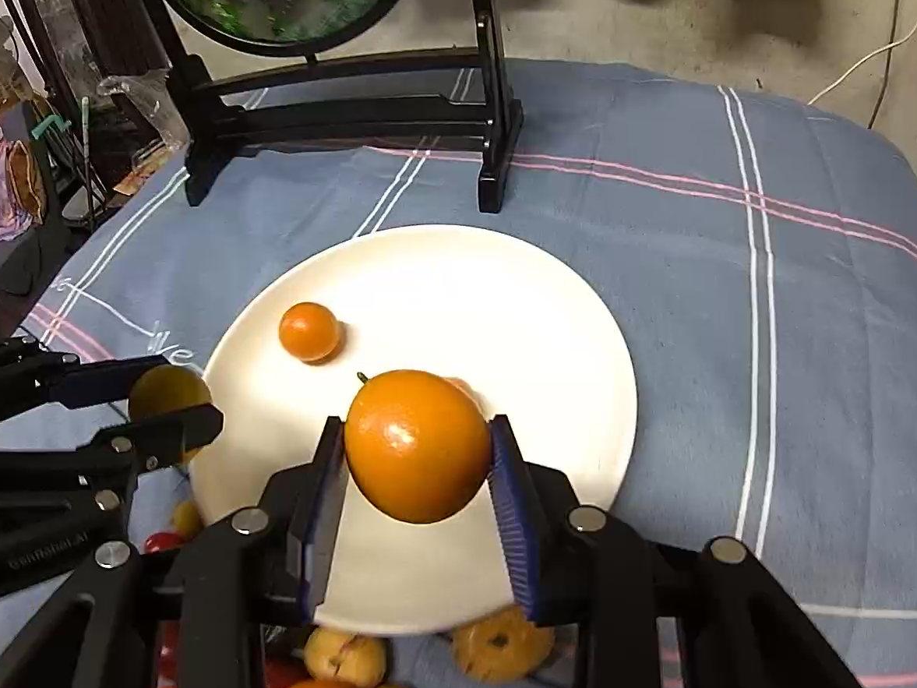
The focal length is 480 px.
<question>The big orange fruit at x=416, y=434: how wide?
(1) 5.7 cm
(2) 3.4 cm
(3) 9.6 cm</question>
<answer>2</answer>
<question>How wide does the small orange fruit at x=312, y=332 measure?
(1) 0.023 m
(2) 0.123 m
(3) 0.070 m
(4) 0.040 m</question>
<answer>4</answer>
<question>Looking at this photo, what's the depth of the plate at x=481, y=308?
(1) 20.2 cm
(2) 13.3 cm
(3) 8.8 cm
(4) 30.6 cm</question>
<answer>4</answer>
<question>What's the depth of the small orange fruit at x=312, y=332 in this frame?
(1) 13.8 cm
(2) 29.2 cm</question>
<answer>2</answer>
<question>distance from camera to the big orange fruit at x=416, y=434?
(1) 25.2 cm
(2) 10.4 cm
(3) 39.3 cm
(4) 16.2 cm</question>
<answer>2</answer>
